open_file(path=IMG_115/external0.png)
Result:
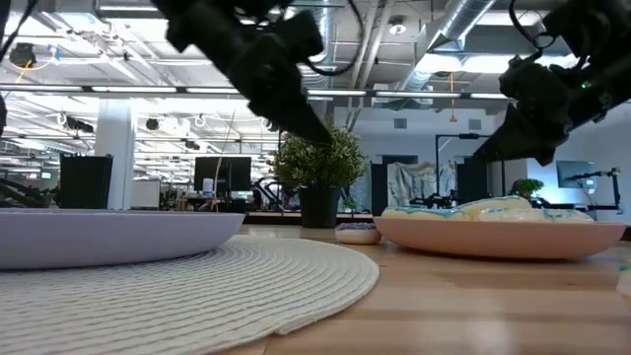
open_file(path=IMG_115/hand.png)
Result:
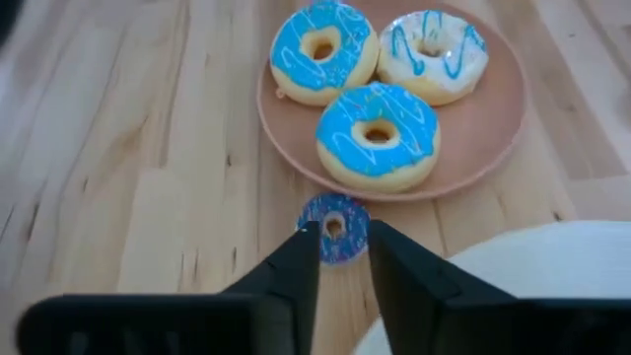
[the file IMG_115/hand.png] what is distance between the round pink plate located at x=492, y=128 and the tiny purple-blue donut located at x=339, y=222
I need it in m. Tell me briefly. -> Straight line: 0.137 metres.
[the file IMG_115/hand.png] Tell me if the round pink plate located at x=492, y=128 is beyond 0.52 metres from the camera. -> no
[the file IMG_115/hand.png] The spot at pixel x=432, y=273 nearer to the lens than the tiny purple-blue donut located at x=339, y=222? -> yes
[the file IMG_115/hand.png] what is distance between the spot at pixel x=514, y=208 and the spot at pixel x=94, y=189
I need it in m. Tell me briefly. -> Straight line: 0.307 metres.
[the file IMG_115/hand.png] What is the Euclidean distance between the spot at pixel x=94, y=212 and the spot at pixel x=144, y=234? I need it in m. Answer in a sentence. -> They're about 0.048 metres apart.
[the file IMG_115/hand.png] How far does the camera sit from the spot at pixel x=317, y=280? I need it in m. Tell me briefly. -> Around 0.092 metres.
